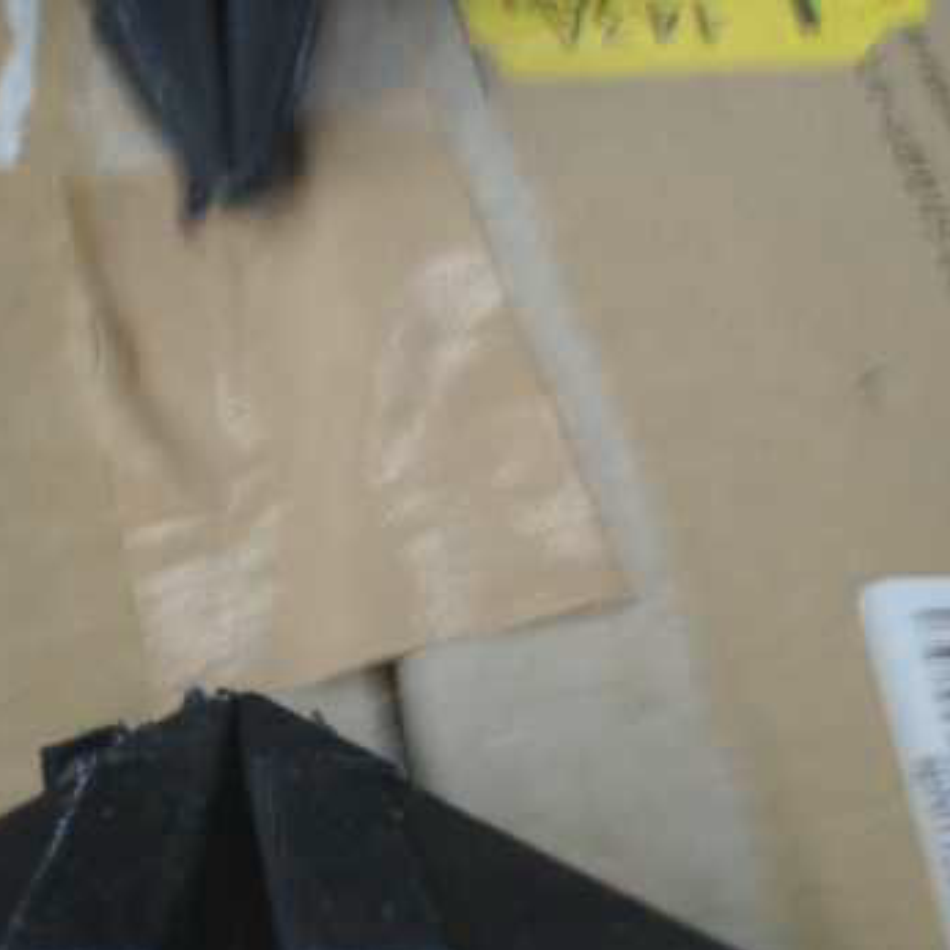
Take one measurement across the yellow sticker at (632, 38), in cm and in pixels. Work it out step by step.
Physical size: about 5.3 cm
Opposite edges: (476, 38), (882, 38)
Size in the image = 882 - 476 = 406 px
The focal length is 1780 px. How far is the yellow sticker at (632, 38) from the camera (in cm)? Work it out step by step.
Distance from the camera = focal length * physical size / size in the image = 1780 * 5.3 / 406 = 23.2 cm
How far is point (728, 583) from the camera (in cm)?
18.2
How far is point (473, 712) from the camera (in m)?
0.17
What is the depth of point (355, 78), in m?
0.22
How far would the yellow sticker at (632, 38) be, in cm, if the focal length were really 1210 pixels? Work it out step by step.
Distance from the camera = focal length * physical size / size in the image = 1210 * 5.3 / 406 = 15.8 cm
